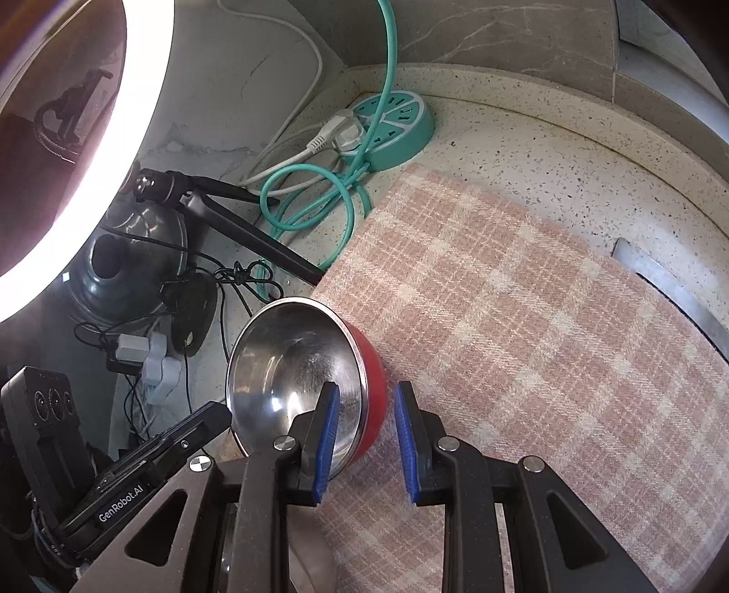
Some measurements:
Distance, the checked cloth at x=524, y=319 to pixel x=579, y=179? -> around 6.0 inches
Distance, the round green power strip at x=397, y=128 to pixel x=402, y=228? -> around 5.2 inches
Distance, pixel x=189, y=407 to pixel x=428, y=475? -> around 15.6 inches
Distance, pixel x=416, y=448 to pixel x=210, y=359? -> around 14.0 inches
Which is nearer to us in this shot, the round green power strip at x=397, y=128 or pixel x=210, y=359? -> the round green power strip at x=397, y=128
